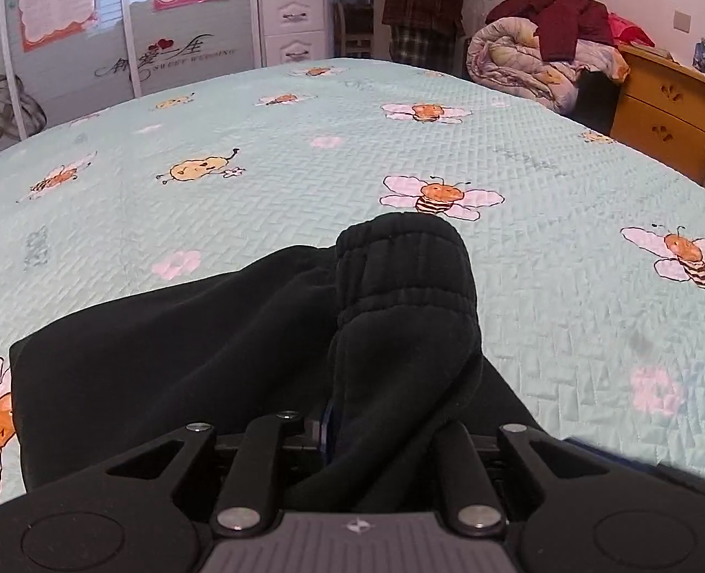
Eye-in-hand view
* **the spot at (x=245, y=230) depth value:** 42 cm
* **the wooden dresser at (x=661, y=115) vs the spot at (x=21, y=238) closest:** the spot at (x=21, y=238)
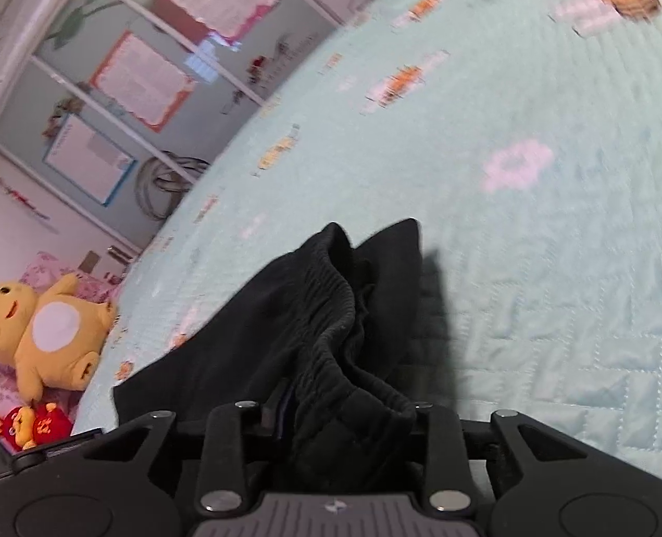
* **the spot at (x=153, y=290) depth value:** 98 cm
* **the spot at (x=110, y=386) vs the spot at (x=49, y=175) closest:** the spot at (x=110, y=386)
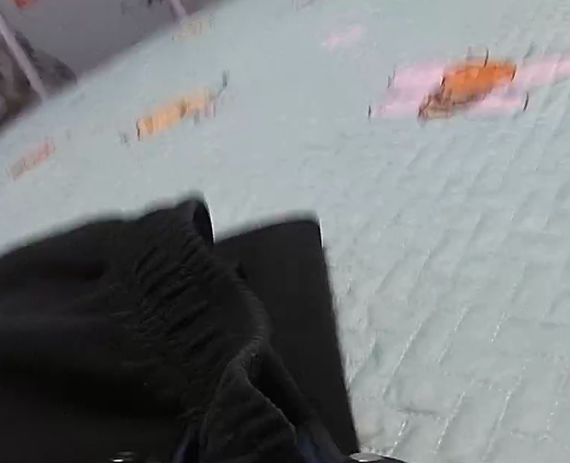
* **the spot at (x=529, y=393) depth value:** 16 cm
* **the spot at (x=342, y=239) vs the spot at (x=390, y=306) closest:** the spot at (x=390, y=306)
